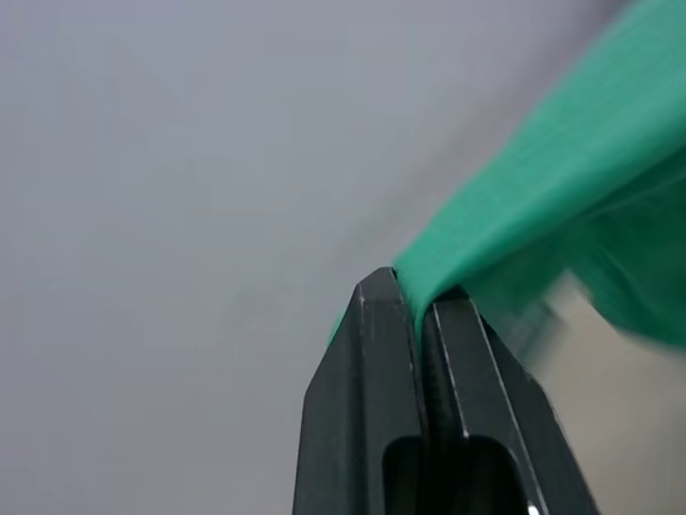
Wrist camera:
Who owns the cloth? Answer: The photo can't tell.
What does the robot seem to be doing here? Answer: It seems to be picking up or moving a piece of fabric.
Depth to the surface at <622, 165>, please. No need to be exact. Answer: Roughly 8 centimeters.
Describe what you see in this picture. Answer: A black two-fingered gripper reaches up from the bottom of the picture and pinches a piece of green fabric. The fabric stretches away to the upper right. The background is a blurry, mostly plain grey surface, with a tan area at the lower right.
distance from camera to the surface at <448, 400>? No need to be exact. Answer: Estimated at 6 centimeters.
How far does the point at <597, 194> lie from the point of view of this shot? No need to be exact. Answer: Depth: 8 centimeters.
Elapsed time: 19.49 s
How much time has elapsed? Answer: 19.49 s
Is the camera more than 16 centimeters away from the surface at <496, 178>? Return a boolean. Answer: False
